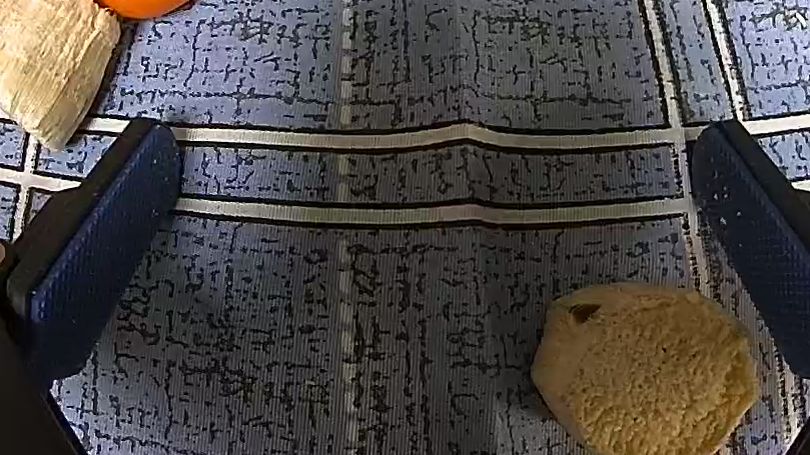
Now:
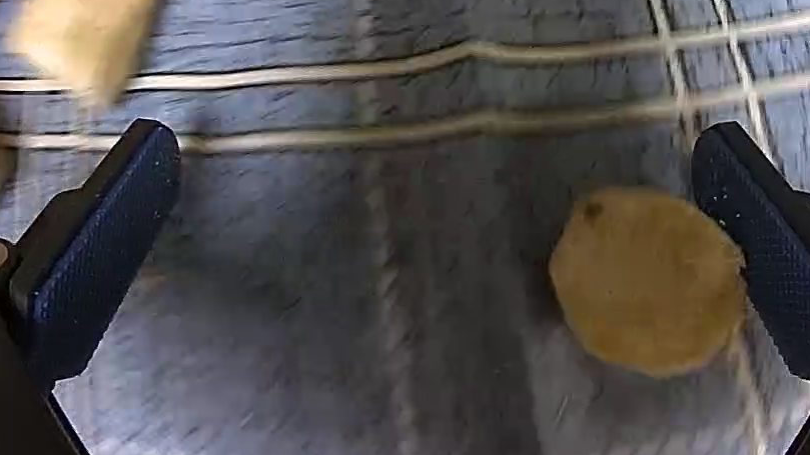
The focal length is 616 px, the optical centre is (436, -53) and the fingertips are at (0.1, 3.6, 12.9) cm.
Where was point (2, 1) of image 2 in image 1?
out of view
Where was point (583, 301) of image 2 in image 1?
[571, 399]
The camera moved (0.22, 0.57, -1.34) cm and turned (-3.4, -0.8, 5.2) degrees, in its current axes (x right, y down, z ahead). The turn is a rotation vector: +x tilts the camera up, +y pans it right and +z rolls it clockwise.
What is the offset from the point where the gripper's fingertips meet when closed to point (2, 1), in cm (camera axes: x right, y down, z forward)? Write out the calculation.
Same point in image 1: out of view, so can't triangulate
Depth: about 14.4 cm
Right of the camera: about -12.4 cm
Down from the camera: about 1.5 cm
From the fingertips = (right, down, depth) - fingertips = (-12.4, 1.5, 14.4) - (0.1, 3.6, 12.9) = (-12.5, -2.1, 1.5) cm
Is that point where the fingertips would close? no
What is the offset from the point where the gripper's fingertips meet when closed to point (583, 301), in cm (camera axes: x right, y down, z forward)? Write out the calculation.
Same point in image 1: (571, 399)
Lens distortion: too large to triangulate
Depth: about 9.2 cm
Right of the camera: about 2.6 cm
Down from the camera: about 6.2 cm
From the fingertips = (right, down, depth) - fingertips = (2.6, 6.2, 9.2) - (0.1, 3.6, 12.9) = (2.5, 2.6, -3.7) cm
Is that point where the fingertips would close? maybe
